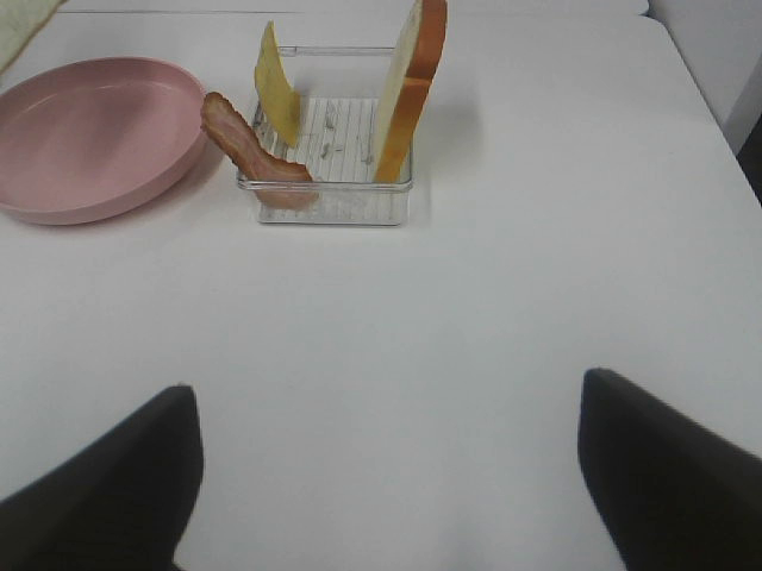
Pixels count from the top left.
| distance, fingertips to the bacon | 35.6 cm |
